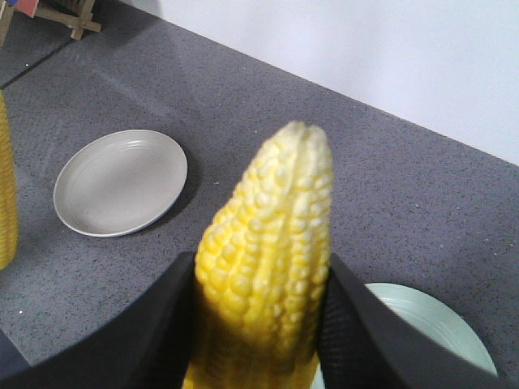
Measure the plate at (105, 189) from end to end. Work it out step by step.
Real size ≈ 20.3 cm
Edges: (57, 214), (182, 152)
Size in the image = √((182 − 57)² + (214 − 152)²) = 140 px
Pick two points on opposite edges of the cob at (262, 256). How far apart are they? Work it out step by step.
Real size ≈ 3.5 cm
Edges: (198, 251), (328, 263)
Size in the image = √((328 − 198)² + (263 − 251)²) = 131 px
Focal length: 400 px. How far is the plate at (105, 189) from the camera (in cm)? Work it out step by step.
Distance = focal length × real size / size in the image = 400 × 20.3 / 140 = 58.0 cm
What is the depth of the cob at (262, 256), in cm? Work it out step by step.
Distance = focal length × real size / size in the image = 400 × 3.5 / 131 = 10.7 cm
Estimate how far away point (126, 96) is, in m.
0.78
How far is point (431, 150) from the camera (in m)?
0.61
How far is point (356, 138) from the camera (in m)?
0.64
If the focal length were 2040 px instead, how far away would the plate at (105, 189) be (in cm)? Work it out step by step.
Distance = focal length × real size / size in the image = 2040 × 20.3 / 140 = 295.8 cm
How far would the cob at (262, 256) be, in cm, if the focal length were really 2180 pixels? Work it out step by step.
Distance = focal length × real size / size in the image = 2180 × 3.5 / 131 = 58.2 cm
